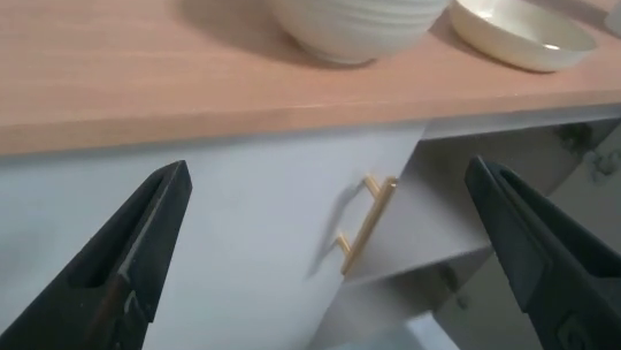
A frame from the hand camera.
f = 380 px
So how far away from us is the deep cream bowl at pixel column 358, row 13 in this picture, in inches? 8.7 inches
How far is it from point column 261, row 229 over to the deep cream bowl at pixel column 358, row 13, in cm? 19.4 centimetres
